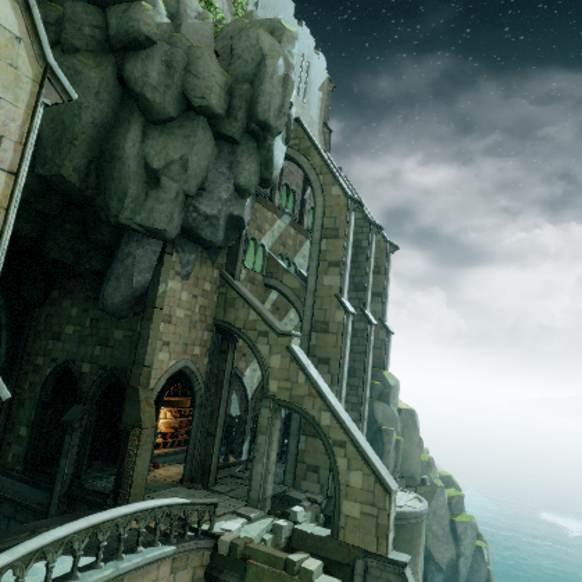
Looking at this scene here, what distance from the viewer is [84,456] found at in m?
19.4

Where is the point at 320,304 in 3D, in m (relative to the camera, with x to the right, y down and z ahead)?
(1.63, 0.72, 24.60)

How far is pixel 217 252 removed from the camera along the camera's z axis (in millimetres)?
22241

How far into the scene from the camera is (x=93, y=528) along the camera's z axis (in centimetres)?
1152

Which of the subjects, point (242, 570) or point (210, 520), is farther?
point (210, 520)

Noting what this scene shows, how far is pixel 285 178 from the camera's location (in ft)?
96.6

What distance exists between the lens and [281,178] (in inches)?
1109

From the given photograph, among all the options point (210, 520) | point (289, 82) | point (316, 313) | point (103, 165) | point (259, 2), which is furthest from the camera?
point (259, 2)

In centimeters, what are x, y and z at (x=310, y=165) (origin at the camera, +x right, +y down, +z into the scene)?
(120, -763, 2666)

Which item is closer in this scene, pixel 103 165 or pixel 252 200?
pixel 103 165

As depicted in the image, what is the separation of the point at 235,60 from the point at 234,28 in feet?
9.57

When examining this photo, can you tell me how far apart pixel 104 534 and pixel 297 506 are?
974 centimetres

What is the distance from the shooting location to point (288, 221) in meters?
29.0

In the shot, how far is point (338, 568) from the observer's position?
17.5 m

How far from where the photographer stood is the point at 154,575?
1326 centimetres

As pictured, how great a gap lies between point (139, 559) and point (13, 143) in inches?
430

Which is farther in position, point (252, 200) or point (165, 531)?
point (252, 200)

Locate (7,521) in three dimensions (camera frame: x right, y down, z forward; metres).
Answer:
(-12.46, 10.10, 20.24)

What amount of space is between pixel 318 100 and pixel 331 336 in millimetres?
21868

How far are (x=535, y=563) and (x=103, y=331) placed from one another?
295 ft

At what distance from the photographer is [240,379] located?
24694 millimetres

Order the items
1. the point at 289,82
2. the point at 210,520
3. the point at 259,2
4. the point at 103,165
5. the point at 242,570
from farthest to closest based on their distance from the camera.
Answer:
the point at 259,2
the point at 289,82
the point at 103,165
the point at 210,520
the point at 242,570

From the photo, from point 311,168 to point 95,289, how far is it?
14000 millimetres
